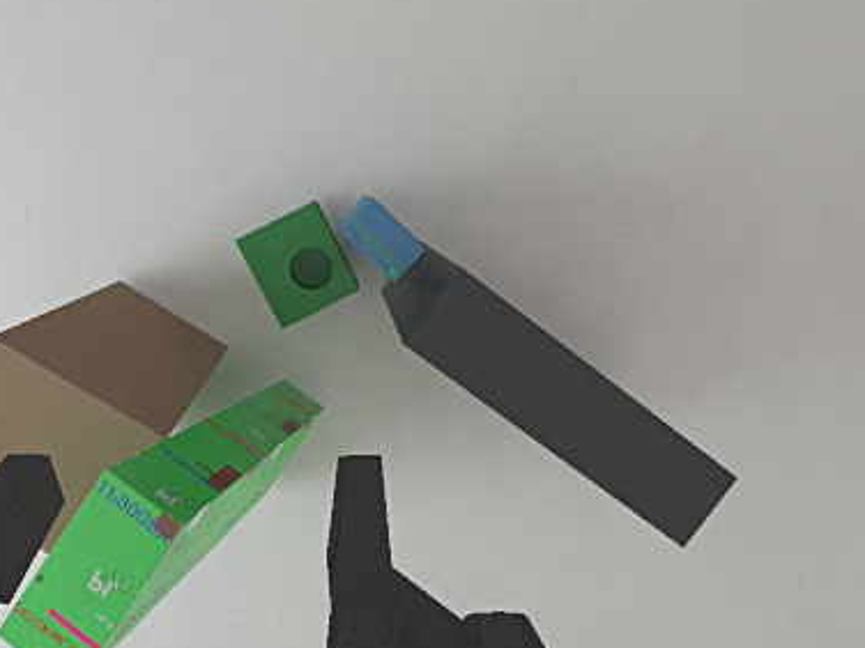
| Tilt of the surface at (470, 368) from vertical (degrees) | 90 degrees |
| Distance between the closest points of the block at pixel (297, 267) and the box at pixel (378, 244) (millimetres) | 7 mm |
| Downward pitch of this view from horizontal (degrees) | 76 degrees |
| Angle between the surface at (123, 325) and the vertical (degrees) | 0 degrees |
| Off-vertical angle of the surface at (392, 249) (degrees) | 90 degrees |
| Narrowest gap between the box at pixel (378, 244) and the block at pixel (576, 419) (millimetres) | 9 mm |
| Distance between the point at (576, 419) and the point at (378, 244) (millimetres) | 128 mm |
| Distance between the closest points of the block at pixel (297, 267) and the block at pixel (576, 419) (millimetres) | 17 mm |
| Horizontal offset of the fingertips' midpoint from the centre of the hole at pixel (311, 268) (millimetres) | 7 mm |
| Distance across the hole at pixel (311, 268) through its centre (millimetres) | 26 mm |
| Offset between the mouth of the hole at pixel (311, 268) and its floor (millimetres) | 22 mm |
